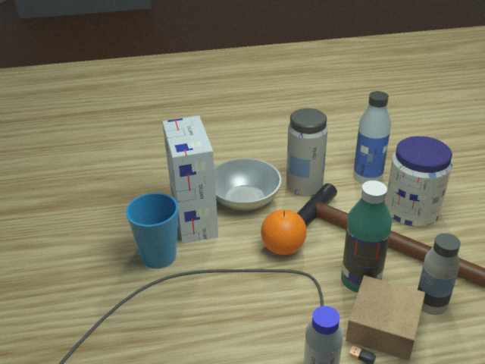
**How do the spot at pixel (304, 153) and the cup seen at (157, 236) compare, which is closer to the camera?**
the cup seen at (157, 236)

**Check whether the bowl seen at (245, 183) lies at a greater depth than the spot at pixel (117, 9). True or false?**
false

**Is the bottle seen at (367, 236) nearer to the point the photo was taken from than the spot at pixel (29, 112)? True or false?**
true

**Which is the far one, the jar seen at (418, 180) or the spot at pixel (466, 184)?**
the spot at pixel (466, 184)

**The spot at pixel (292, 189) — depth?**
about 946 mm

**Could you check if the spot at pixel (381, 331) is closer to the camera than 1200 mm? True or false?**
true

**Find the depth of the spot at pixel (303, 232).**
about 815 mm

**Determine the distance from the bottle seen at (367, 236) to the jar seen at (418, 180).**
about 164 mm

